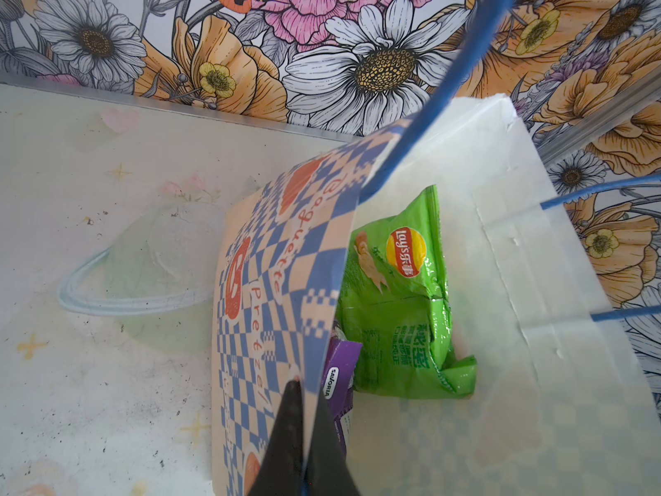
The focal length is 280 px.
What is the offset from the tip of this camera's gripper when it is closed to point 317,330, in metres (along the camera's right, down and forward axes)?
(0.006, -0.025, -0.012)

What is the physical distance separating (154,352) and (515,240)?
1.232 ft

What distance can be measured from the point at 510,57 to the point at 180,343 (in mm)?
688

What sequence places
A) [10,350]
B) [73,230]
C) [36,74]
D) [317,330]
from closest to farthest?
[317,330], [10,350], [73,230], [36,74]

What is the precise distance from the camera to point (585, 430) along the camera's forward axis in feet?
0.65

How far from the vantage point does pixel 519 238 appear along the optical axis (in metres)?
0.25

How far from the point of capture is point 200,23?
0.37m

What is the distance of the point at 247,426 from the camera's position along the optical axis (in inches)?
5.36

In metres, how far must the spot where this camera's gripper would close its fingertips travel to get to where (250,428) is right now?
0.06

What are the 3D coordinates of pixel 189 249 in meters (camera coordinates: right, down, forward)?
(-0.192, 0.002, 0.359)

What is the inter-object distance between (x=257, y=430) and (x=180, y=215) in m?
0.33

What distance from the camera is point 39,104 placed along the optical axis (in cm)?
34.9

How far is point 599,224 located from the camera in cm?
72.4

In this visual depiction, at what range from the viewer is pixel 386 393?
11.36 inches

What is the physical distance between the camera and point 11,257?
10.87 inches

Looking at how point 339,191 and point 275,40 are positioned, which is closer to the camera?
point 339,191

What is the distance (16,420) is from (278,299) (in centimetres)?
32.6

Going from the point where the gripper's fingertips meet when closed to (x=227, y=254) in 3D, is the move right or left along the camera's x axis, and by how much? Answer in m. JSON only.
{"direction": "left", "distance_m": 0.067}

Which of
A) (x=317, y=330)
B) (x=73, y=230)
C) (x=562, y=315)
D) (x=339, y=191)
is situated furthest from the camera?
(x=73, y=230)

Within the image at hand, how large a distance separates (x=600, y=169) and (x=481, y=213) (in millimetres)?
689

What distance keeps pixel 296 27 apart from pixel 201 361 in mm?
449

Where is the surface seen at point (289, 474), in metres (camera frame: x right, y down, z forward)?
(-0.009, 0.046, 0.061)

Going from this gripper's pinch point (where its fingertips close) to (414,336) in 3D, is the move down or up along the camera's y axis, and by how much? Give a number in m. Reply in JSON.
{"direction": "down", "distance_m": 0.022}

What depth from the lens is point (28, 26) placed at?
1.070ft

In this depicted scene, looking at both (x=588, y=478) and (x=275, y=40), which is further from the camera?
(x=275, y=40)

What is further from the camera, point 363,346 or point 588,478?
point 363,346

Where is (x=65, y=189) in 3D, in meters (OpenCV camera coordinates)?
(-0.340, -0.070, 0.323)
